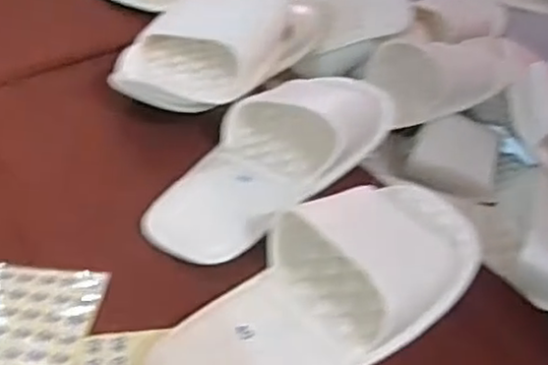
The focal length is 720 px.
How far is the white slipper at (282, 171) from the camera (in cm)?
52.1
